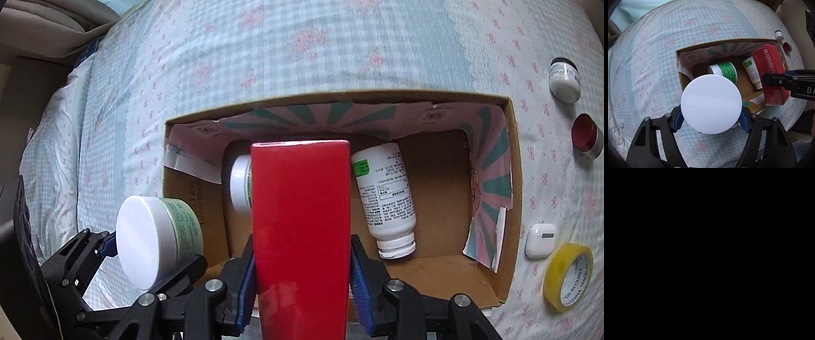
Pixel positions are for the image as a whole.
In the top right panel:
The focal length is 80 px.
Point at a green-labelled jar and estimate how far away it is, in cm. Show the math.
Pixel: (724, 70)
Opposite edges: (711, 65), (737, 75)
Apparent size = √((737 - 711)² + (75 - 65)²) = 28 px
Real size ≈ 6.5 cm
Distance from the camera = focal length × real size / apparent size = 80 × 6.5 / 28 = 18.6 cm
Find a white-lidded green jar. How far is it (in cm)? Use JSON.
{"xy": [711, 104], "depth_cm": 7.8}
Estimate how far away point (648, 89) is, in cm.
21.9
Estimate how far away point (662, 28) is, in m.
0.251
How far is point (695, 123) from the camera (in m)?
0.072
